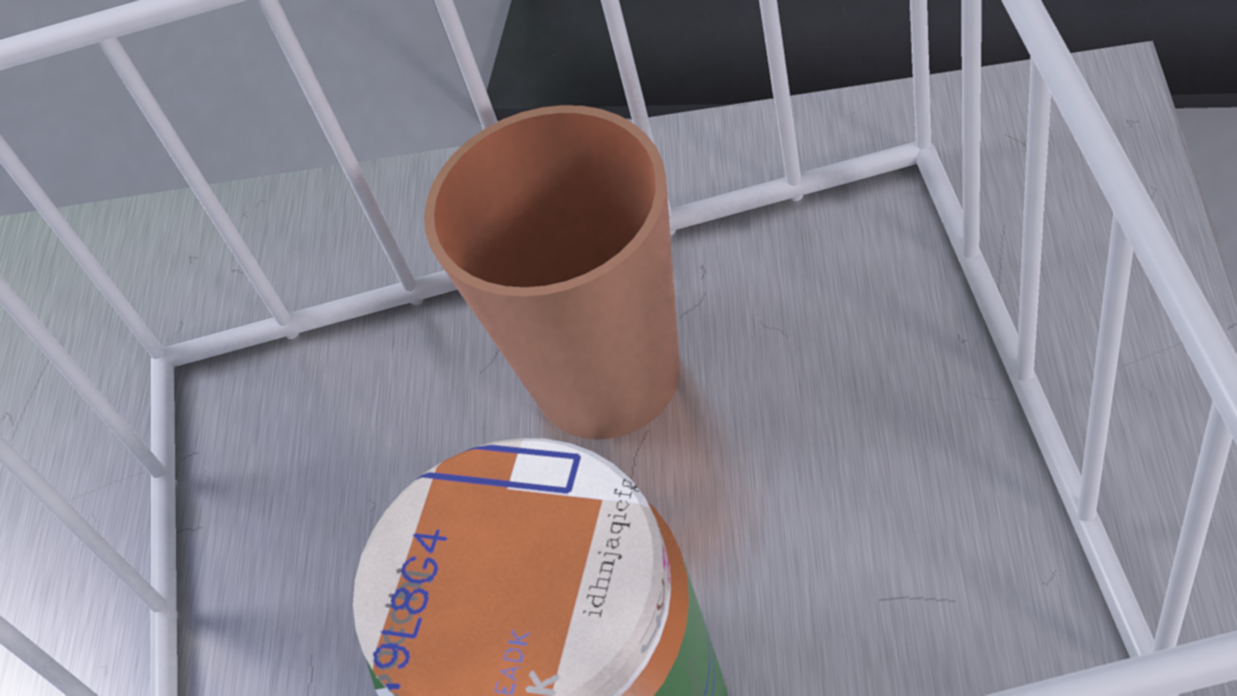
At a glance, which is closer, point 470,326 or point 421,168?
point 470,326

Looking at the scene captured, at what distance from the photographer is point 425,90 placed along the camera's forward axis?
1.543 meters

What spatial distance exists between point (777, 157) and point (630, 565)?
0.240 m

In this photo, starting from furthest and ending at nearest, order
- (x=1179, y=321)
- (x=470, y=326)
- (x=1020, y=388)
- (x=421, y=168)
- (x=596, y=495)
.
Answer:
(x=421, y=168) → (x=470, y=326) → (x=1020, y=388) → (x=596, y=495) → (x=1179, y=321)

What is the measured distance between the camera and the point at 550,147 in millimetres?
459

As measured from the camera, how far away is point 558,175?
1.531 ft

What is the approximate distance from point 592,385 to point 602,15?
113.0 centimetres

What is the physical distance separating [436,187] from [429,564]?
0.426 feet

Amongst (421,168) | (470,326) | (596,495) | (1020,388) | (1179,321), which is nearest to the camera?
(1179,321)

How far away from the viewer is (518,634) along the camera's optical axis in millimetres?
342

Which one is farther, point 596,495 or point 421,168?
point 421,168

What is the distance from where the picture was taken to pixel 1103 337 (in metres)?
0.360

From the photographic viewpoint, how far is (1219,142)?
4.303 ft

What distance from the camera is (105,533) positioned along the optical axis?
1.663 feet

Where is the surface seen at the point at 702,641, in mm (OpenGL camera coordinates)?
(21, -75, -379)

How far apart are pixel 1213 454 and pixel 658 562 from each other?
0.123 m

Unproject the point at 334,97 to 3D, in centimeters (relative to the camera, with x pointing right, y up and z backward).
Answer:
(-29.7, 26.2, -156.3)

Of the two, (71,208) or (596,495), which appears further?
(71,208)

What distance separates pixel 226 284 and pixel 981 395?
0.280 m

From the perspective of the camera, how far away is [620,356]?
1.470ft

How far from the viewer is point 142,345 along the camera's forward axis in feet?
1.813

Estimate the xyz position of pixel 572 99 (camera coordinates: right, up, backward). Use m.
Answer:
(-0.046, 0.245, -1.470)

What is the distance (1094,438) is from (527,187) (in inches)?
7.31
